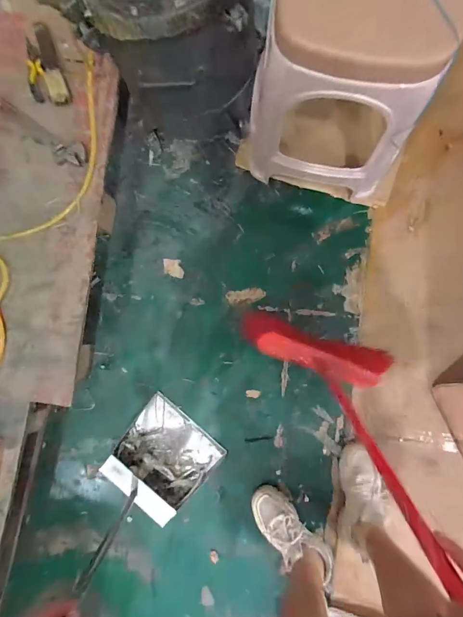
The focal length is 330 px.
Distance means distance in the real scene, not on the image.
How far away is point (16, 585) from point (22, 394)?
542mm

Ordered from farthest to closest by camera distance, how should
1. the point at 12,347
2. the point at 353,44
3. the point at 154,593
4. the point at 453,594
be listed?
the point at 154,593
the point at 12,347
the point at 353,44
the point at 453,594

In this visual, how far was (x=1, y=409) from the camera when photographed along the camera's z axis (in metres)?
0.828

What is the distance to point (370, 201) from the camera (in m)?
0.919

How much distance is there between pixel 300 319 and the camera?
35.57 inches

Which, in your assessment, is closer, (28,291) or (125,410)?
(28,291)

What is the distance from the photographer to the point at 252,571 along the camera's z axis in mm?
896

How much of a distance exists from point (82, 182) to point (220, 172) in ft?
1.196

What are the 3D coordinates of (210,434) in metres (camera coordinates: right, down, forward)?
(-0.058, 0.345, 0.905)

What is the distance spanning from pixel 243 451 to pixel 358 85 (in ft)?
2.799

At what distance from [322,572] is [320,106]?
1196 millimetres

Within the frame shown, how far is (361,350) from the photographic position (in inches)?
34.25

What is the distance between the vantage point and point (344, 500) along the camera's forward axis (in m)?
0.842

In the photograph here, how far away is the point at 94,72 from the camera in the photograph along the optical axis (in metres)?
0.772

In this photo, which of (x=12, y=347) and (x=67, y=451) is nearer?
(x=12, y=347)

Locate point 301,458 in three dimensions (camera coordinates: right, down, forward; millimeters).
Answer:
(197, 422, 933)

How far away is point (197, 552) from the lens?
2.919 ft

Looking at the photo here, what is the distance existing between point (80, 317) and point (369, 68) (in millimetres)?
758

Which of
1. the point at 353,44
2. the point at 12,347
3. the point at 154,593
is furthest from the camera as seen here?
the point at 154,593

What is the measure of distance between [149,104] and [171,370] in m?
0.718

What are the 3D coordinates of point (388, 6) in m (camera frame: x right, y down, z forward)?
(0.263, -0.505, 0.556)

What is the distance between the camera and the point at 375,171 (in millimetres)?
743

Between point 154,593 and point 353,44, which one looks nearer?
point 353,44
